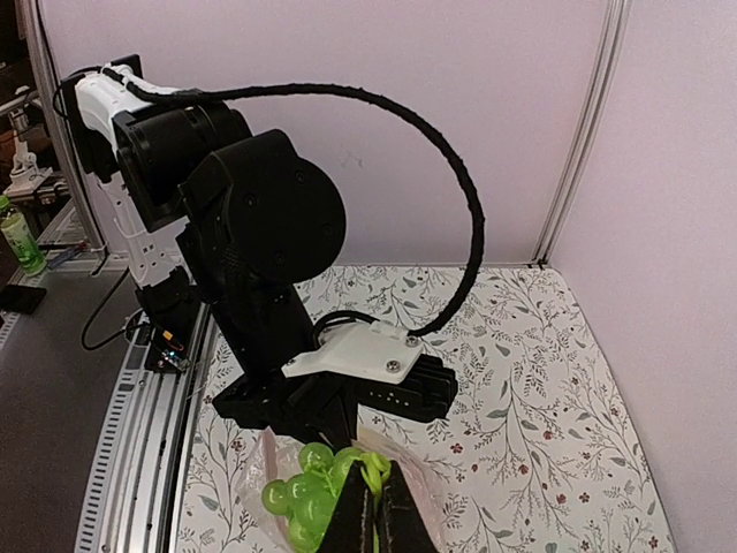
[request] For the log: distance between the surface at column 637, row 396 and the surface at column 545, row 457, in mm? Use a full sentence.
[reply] A straight line from the surface at column 637, row 396 to the surface at column 545, row 457 would be 210 millimetres long.
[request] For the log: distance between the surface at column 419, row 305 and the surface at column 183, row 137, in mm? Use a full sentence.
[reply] A straight line from the surface at column 419, row 305 to the surface at column 183, row 137 would be 573 millimetres long.
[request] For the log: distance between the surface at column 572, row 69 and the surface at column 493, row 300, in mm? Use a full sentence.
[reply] A straight line from the surface at column 572, row 69 to the surface at column 493, row 300 would be 474 millimetres long.
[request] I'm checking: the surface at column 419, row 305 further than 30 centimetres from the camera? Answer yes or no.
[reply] Yes.
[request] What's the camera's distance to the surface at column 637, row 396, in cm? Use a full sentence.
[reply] The camera is separated from the surface at column 637, row 396 by 54.0 centimetres.
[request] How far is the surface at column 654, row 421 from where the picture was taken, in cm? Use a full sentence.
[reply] Relative to the camera, the surface at column 654, row 421 sits at a depth of 48.9 centimetres.
